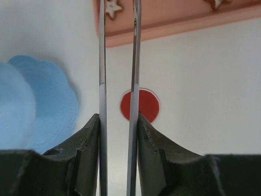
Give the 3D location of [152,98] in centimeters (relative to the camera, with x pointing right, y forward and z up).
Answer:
(4.6, 38.4, -0.2)

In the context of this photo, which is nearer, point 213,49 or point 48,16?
point 213,49

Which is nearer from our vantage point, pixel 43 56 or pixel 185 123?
pixel 185 123

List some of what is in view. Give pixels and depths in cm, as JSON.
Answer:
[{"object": "tray", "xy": [191, 24], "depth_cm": 34.2}, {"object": "stand", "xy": [49, 94], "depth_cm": 41.3}]

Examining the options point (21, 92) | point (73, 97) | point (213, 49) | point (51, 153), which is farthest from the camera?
point (73, 97)

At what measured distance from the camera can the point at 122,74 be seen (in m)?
0.392

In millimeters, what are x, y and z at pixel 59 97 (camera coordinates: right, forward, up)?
(-169, 409, 1)

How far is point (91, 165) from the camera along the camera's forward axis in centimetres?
9.3

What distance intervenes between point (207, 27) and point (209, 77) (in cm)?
10.3

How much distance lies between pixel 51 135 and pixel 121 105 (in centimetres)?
18.6

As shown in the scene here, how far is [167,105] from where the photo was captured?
38.2 centimetres

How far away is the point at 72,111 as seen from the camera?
0.398 m

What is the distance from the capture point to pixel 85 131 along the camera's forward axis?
0.100 metres

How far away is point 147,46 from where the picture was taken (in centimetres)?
38.3

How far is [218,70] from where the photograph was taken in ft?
1.202

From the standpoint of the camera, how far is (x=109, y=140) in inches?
15.79

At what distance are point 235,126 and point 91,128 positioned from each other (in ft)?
1.161

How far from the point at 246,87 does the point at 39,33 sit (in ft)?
1.557
